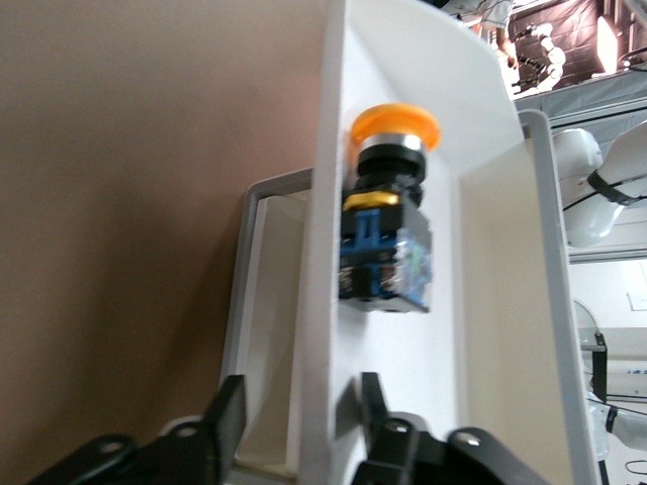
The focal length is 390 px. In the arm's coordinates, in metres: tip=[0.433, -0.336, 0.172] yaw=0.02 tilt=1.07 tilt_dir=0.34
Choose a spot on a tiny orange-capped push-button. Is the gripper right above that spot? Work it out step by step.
Tiny orange-capped push-button: at (402, 118)
Spot straight below the gripper: (72, 372)
Error right in the picture ~ 0.023 m
Error up in the picture ~ 0.125 m
Picture right, in the arm's axes = (cos(yaw), sin(yaw)) = (cos(0.02), sin(0.02)) = (1.000, 0.020)
Picture up, in the arm's axes = (-sin(yaw), cos(yaw)) = (-0.020, 1.000)
Move = error right * picture right + error up * picture up = 0.023 * (1.000, 0.020) + 0.125 * (-0.020, 1.000) = (0.021, 0.125) m
New position = tip + move = (0.433, -0.336) + (0.021, 0.125) = (0.454, -0.211) m
Length of the move = sqrt(0.021**2 + 0.125**2) = 0.127 m
Lined up (within 0.02 m)? 0.127 >= 0.02, so no
